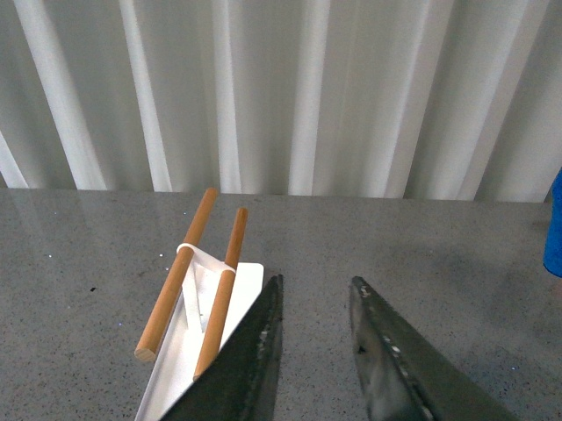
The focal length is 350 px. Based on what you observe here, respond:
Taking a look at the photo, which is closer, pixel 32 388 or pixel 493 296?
pixel 32 388

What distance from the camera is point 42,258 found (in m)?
0.525

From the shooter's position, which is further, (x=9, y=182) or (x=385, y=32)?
(x=9, y=182)

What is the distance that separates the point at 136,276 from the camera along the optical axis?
49.9cm

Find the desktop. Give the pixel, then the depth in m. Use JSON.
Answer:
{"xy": [456, 281], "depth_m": 0.517}

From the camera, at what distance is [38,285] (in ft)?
1.563

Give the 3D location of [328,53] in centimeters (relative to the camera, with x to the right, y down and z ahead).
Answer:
(7.7, -26.1, 55.7)

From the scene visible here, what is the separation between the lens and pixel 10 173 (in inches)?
26.98

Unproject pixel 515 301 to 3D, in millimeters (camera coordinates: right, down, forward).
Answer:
(330, 120, 487)

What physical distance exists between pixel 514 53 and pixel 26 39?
2.558ft

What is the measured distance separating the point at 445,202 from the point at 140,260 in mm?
598

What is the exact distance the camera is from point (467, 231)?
635 millimetres

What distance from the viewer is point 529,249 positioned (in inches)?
23.43

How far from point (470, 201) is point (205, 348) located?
66.4 centimetres

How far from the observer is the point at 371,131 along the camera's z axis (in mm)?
664

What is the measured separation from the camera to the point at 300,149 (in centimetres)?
65.6

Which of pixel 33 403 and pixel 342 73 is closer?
pixel 33 403
